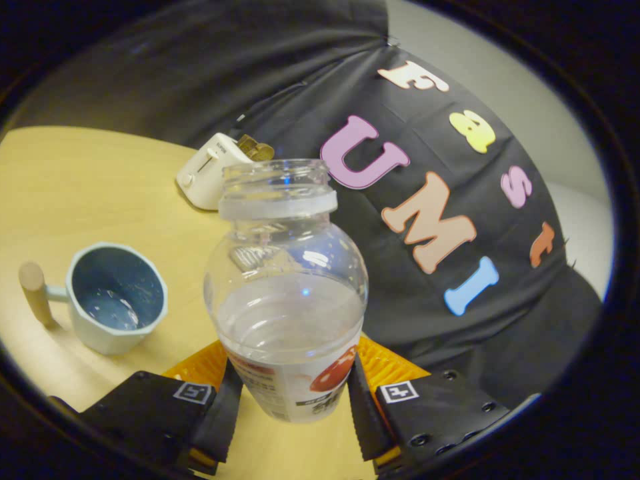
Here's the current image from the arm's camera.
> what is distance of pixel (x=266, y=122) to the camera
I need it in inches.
32.3 inches
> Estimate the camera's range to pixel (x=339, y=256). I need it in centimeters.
8.2 centimeters
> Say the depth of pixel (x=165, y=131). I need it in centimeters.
55.9 centimeters
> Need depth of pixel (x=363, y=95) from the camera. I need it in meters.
0.778 meters
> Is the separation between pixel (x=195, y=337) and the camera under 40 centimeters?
yes
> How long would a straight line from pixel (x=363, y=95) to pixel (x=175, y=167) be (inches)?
33.8 inches
